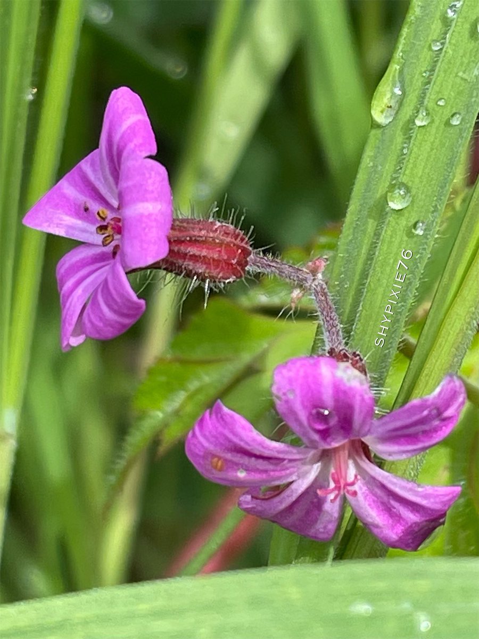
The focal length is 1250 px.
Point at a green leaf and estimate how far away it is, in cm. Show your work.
Pixel: (205, 371)
Edge pixels: (113, 483), (272, 318)
Apparent size = √((272 − 113)² + (483 − 318)²) = 229 px
True size ≈ 1.7 cm
Distance from the camera = focal length × true size / apparent size = 1250 × 1.7 / 229 = 9.3 cm
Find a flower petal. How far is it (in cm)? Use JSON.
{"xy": [239, 451], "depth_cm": 6.9}
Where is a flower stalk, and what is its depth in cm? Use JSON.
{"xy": [306, 284], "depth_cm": 7.2}
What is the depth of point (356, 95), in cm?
10.7
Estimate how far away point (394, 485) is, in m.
0.070
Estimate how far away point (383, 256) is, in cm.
7.3
